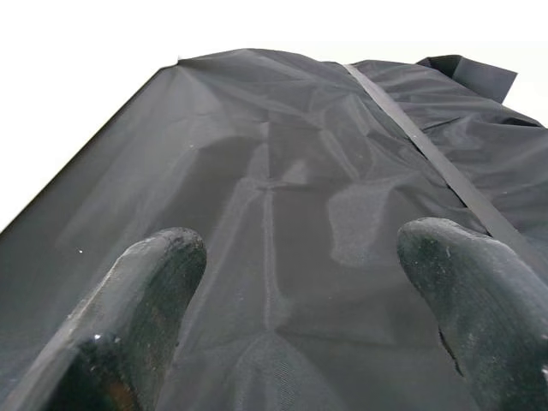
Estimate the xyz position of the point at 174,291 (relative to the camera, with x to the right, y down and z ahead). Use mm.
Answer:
(-23, 21, 80)

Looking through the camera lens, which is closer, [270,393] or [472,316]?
[472,316]

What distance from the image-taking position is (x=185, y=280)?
0.287ft

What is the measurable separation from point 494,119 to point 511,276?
0.31 m

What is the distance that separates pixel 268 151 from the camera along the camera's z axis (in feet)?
0.94

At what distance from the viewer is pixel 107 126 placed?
32.3cm

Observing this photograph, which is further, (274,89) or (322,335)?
(274,89)

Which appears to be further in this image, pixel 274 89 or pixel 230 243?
pixel 274 89

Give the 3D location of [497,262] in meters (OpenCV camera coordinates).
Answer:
(0.043, 0.012, 0.067)

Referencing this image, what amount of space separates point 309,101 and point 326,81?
0.08 m

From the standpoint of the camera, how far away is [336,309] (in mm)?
164

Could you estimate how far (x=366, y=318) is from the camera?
0.520 feet

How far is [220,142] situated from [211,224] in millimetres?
107

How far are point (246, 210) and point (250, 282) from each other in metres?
0.06

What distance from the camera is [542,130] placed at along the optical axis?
0.28 m

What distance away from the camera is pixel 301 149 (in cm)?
29.2

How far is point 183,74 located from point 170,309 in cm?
44.8

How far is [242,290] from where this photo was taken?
0.566ft

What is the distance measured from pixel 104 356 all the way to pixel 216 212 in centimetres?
16.6

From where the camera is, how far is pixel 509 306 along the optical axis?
6.1 centimetres

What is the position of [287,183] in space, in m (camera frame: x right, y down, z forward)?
(0.009, -0.012, 0.251)

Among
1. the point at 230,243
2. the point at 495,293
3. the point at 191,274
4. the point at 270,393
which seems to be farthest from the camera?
the point at 230,243

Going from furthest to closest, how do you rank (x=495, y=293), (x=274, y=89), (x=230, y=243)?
1. (x=274, y=89)
2. (x=230, y=243)
3. (x=495, y=293)
